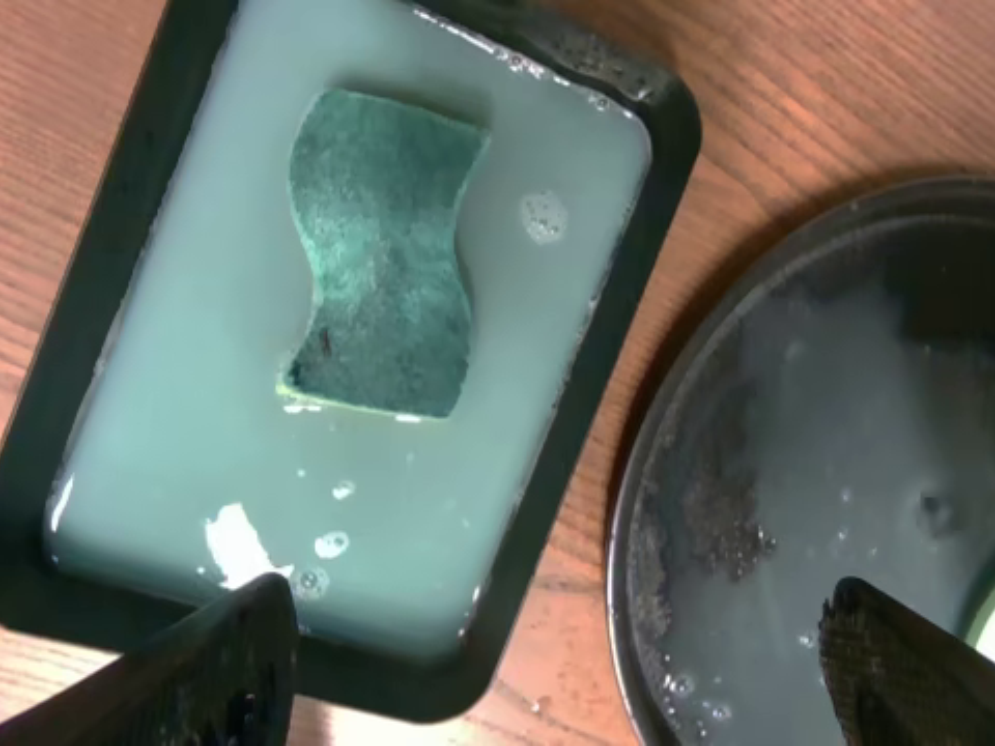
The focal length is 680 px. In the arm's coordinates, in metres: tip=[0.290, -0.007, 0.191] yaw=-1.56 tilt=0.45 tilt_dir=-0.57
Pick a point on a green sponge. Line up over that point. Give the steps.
Green sponge: at (386, 255)
Going straight down, the gripper lands at: (440, 415)
Offset right in the picture ≈ -0.021 m
Offset up in the picture ≈ 0.064 m
Picture right, in the arm's axes = (cos(yaw), sin(yaw)) = (cos(-1.56), sin(-1.56)) = (0.011, -1.000)
Picture up, in the arm's axes = (-sin(yaw), cos(yaw)) = (1.000, 0.011)
Move = offset right × picture right + offset up × picture up = -0.021 × (0.011, -1.000) + 0.064 × (1.000, 0.011) = (0.064, 0.022) m
Goal = tip + move = (0.290, -0.007) + (0.064, 0.022) = (0.354, 0.015) m
Length of the move = √(0.064² + 0.022²) = 0.068 m
Lined up to begin with (within 0.02 m)? 0.068 ≥ 0.02, so no
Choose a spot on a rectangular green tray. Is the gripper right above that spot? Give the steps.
Rectangular green tray: at (164, 417)
Going straight down, the gripper lands at: (440, 415)
Offset right in the picture ≈ -0.105 m
Offset up in the picture ≈ 0.003 m
Picture right, in the arm's axes = (cos(yaw), sin(yaw)) = (cos(-1.56), sin(-1.56)) = (0.011, -1.000)
Picture up, in the arm's axes = (-sin(yaw), cos(yaw)) = (1.000, 0.011)
Move = offset right × picture right + offset up × picture up = -0.105 × (0.011, -1.000) + 0.003 × (1.000, 0.011) = (0.002, 0.105) m
Goal = tip + move = (0.290, -0.007) + (0.002, 0.105) = (0.292, 0.098) m
Length of the move = √(0.002² + 0.105²) = 0.105 m
Lined up (within 0.02 m)? 0.105 ≥ 0.02, so no
